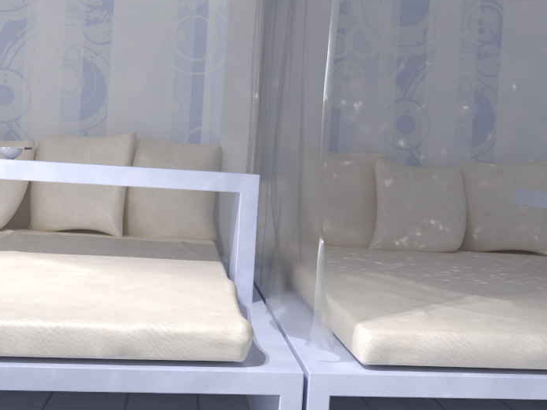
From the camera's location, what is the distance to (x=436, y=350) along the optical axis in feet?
5.57

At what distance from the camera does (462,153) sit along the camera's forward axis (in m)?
3.99

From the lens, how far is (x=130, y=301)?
1841mm

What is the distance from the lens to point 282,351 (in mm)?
1823

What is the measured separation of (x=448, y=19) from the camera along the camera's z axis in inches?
155

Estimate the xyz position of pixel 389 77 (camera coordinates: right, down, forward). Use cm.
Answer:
(66, -72, 391)

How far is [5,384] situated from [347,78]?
109 inches

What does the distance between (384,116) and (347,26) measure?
54 cm

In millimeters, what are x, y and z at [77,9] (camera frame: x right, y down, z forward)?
(-1048, -1041, 3671)

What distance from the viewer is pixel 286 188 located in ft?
7.09

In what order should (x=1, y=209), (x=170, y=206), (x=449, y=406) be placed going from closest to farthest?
(x=449, y=406)
(x=1, y=209)
(x=170, y=206)

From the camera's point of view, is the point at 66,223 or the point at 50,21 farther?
the point at 50,21

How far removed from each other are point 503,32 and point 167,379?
317cm

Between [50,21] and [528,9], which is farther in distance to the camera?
[528,9]

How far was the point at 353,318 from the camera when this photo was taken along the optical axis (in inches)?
71.8

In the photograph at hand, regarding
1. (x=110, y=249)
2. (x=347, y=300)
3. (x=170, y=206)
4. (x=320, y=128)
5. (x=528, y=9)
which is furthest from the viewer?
(x=528, y=9)

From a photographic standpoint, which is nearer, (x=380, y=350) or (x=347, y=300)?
(x=380, y=350)

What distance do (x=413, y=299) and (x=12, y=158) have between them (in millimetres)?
1521

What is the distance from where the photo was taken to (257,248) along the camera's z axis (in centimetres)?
284

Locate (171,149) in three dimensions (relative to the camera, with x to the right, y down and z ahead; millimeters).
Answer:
(-516, -284, 3515)

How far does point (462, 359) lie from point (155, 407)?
3.32 ft

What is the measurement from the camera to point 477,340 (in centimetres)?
171

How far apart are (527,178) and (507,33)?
2.95ft
